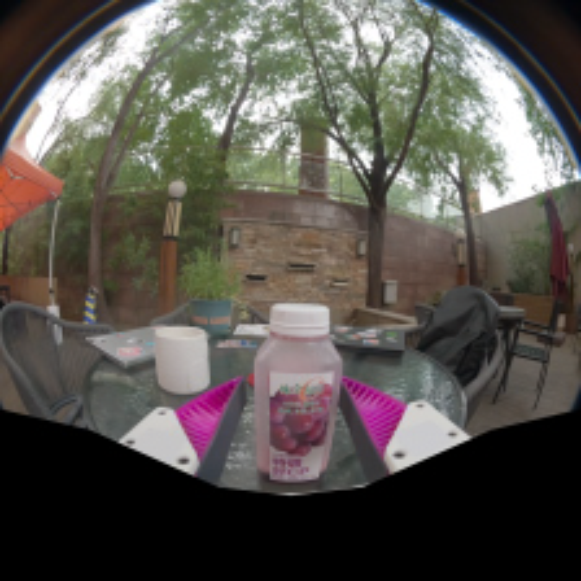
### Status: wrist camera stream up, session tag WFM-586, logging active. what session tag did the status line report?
The session tag is WFM-586.

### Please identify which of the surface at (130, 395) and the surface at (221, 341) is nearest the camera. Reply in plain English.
The surface at (130, 395) is the nearer one.

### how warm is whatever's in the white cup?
I can't tell its temperature from a photo.

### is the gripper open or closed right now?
The gripper is open, with its fingers apart on either side of the bottle.

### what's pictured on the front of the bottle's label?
Dark red-purple round fruit

